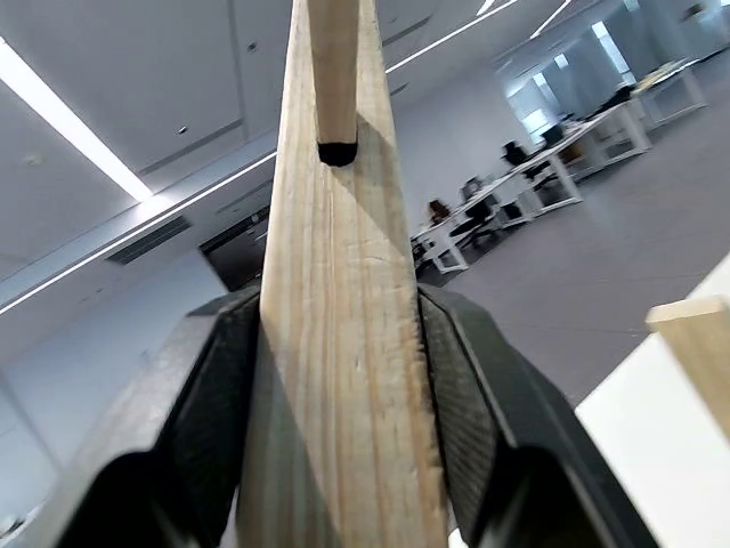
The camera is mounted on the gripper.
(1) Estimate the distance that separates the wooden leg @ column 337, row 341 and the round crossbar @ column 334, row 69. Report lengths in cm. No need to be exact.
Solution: 7
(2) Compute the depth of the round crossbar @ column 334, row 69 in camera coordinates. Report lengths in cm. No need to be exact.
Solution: 9
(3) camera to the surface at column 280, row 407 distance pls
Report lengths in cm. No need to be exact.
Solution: 8
